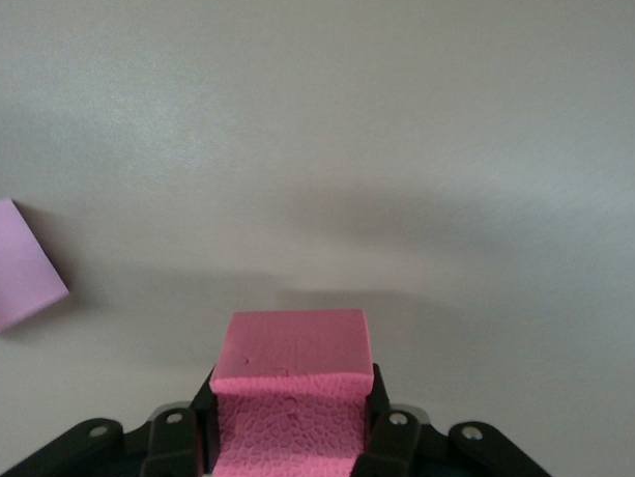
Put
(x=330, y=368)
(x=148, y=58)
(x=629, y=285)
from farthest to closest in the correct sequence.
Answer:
(x=629, y=285) > (x=148, y=58) > (x=330, y=368)

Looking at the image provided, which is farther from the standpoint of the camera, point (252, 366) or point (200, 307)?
point (200, 307)

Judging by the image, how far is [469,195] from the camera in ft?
0.789

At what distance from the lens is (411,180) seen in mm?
239

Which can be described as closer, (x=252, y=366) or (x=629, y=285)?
(x=252, y=366)

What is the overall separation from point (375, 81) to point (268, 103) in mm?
62

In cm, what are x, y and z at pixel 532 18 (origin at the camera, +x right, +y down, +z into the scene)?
(12.1, -12.4, 22.5)

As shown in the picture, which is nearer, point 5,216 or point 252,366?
point 252,366

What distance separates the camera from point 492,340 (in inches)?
10.11

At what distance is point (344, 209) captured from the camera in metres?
0.241

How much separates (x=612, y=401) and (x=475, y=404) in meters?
0.094

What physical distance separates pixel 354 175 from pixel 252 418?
0.149 m

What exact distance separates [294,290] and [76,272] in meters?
0.133

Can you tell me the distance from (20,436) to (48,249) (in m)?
0.128

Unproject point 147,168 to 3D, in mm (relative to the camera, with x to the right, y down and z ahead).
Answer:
(-99, -41, 235)

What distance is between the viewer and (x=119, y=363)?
0.253 m

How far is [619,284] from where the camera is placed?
252 millimetres

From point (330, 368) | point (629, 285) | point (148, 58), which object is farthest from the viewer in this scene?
point (629, 285)

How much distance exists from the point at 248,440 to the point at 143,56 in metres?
0.205

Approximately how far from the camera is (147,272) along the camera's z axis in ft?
0.802

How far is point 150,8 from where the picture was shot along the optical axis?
8.69 inches

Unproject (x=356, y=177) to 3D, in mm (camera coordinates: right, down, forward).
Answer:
(23, -36, 238)

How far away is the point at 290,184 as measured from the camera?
23.8cm
